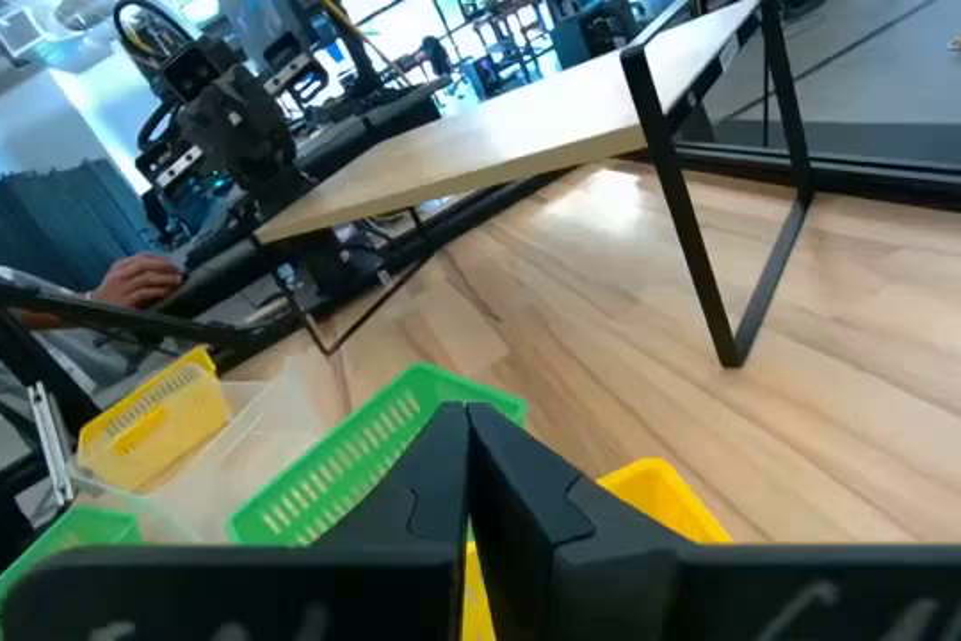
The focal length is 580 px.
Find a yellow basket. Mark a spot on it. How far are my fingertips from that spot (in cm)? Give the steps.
Where the fingertips would meet: pixel (470, 423), depth ≈ 10.9 cm
Yellow basket: pixel (173, 412), depth ≈ 57.1 cm
Forward = object depth - fingertip depth = 57.1 - 10.9 = 46.2 cm
Right of the fingertips ≈ -25.0 cm
Down from the fingertips ≈ 6.8 cm
Distance = √(forward² + right² + down²) = √(46.2² + (-25.0)² + 6.8²) = 53.0 cm
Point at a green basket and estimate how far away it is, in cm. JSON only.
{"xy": [93, 526], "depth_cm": 43.9}
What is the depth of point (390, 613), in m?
0.035
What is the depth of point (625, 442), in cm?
31.1
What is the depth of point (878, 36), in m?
2.584
